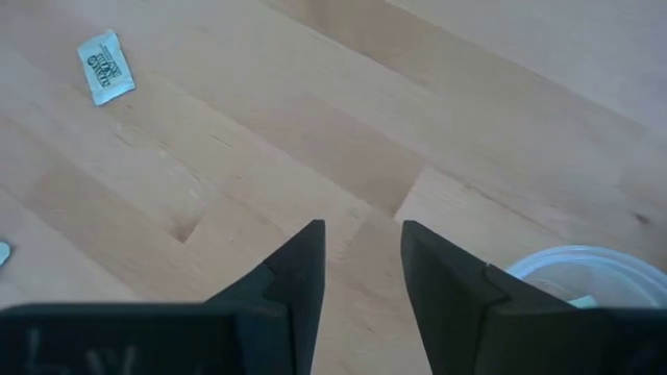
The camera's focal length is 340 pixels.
1. gripper aperture needed for the small green packet located at 100,53?
0.035 m.
2. What is the distance between the camera and the small green packet located at 100,53?
0.279 m.
